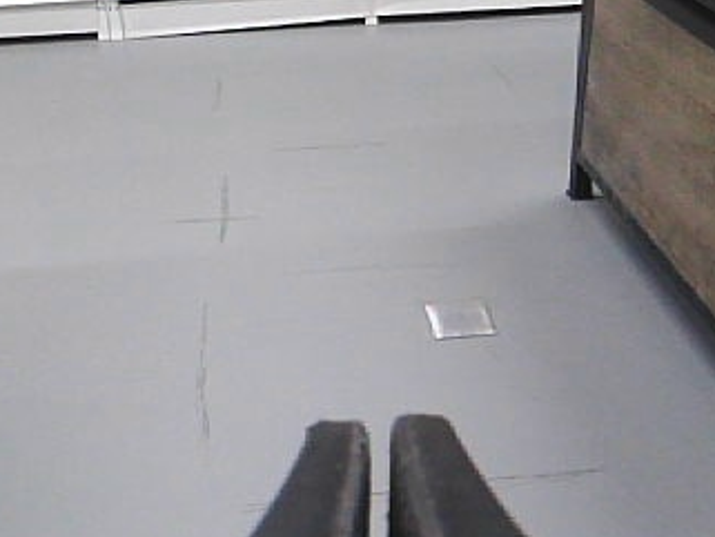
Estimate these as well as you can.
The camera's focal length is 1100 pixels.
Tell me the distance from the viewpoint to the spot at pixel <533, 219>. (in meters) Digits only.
2.46
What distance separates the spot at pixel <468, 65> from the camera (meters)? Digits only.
3.50
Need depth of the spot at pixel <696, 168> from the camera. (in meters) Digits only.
1.83
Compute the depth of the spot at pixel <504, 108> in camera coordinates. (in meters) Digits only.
3.13
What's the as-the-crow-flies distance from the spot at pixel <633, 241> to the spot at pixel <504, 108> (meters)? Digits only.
0.91
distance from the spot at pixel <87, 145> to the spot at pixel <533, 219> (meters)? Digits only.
1.25
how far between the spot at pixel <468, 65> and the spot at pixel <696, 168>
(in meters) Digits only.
1.76
